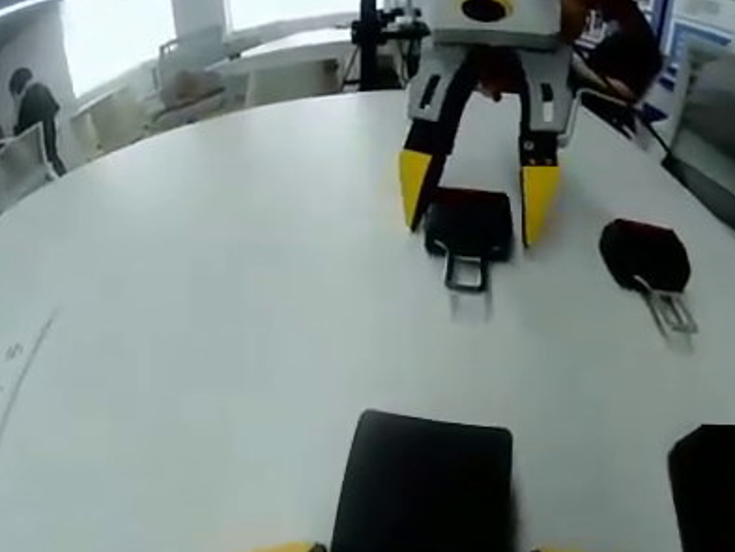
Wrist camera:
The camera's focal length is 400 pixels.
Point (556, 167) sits 20.3 cm from the camera.
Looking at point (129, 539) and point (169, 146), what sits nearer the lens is point (129, 539).
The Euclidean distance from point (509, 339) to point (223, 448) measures 13.7 cm.
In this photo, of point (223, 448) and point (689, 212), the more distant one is point (689, 212).
